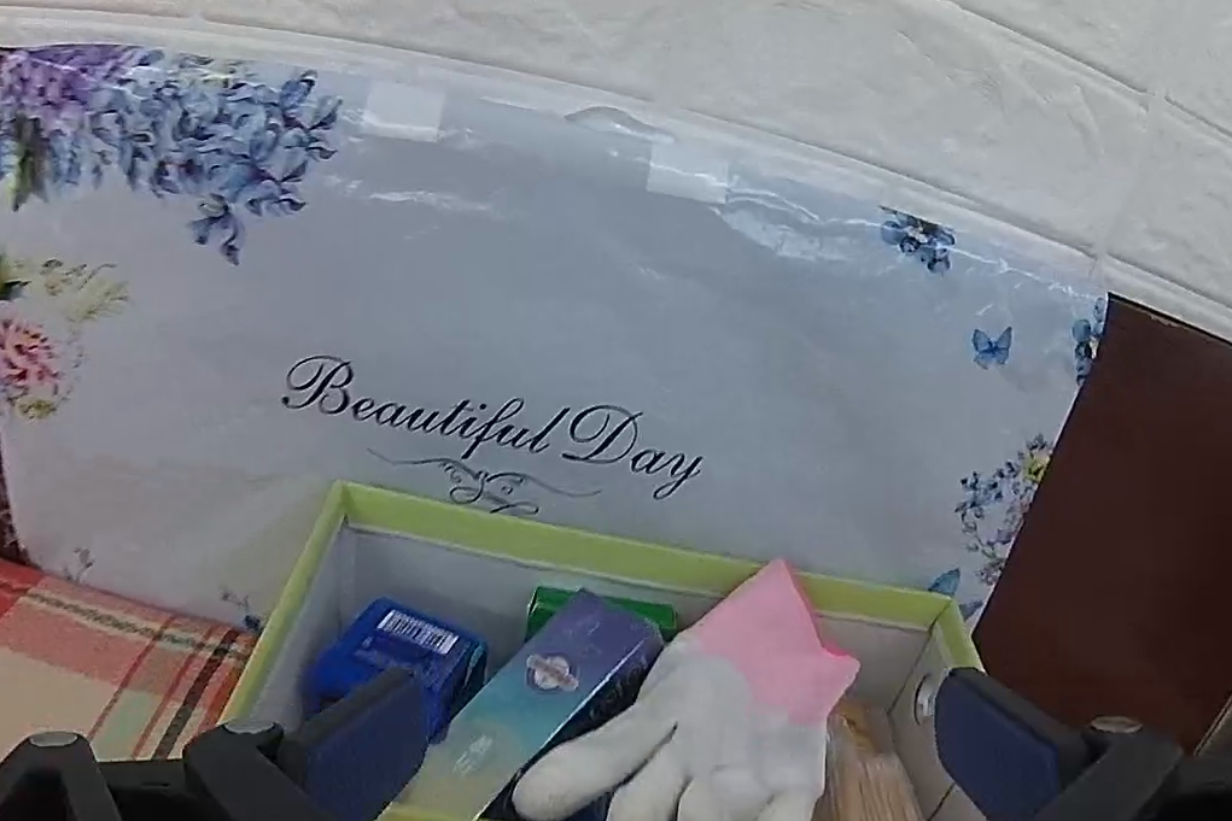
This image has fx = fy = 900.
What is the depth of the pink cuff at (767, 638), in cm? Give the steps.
Physical size ≈ 6.2 cm
Endpoints: (730, 594), (829, 711)
Size in pixels = √((829 - 730)² + (711 - 594)²) = 153 px
Depth = focal length × physical size / size in pixels = 900 × 6.2 / 153 = 36.5 cm
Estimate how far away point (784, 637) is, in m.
0.358
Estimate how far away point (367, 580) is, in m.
0.372
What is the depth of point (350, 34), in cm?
30.1
